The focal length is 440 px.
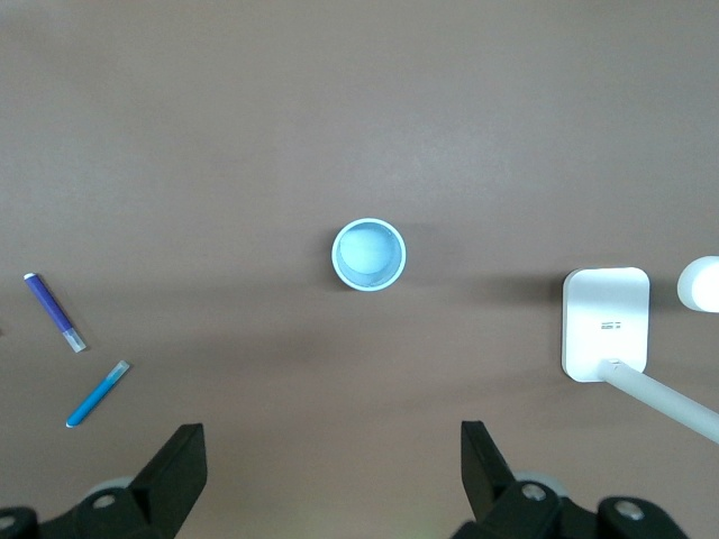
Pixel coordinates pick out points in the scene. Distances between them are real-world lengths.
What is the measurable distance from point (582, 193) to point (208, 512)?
74.5 cm

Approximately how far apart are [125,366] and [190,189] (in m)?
0.282

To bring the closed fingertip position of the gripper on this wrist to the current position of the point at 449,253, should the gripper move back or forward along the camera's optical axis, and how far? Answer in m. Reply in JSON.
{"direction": "forward", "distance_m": 0.463}

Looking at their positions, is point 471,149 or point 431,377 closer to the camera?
point 471,149

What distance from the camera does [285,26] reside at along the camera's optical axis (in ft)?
1.922

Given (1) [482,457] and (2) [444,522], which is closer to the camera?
(1) [482,457]

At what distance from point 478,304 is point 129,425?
1.829 ft

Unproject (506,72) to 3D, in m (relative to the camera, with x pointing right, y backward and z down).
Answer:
(0.198, -0.594, -0.274)

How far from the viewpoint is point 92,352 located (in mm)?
644

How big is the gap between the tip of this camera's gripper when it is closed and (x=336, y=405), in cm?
51.4

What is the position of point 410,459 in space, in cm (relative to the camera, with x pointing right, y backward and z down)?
(7.5, -66.8, 29.1)

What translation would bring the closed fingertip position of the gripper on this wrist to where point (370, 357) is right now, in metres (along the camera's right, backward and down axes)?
(0.023, -0.483, 0.069)

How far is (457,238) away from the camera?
624 millimetres

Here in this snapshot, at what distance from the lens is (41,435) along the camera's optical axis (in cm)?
66.1

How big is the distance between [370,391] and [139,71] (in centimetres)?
55.9

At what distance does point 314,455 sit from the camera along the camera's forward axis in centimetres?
66.7

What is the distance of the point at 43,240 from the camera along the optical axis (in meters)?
0.622

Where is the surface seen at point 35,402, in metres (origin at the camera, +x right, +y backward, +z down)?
(-0.496, -0.654, 0.200)

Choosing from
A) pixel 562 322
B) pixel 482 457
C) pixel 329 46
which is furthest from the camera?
pixel 562 322

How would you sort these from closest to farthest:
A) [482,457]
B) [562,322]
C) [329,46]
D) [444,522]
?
[482,457], [329,46], [562,322], [444,522]

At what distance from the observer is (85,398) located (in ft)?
2.138

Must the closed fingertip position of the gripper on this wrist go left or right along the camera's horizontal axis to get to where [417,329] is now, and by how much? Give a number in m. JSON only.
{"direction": "right", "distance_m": 0.092}

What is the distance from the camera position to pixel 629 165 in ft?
2.004

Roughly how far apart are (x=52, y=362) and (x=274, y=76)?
533 mm

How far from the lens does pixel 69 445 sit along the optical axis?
2.176ft

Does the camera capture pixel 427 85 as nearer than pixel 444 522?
Yes

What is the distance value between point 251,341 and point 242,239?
0.151 metres
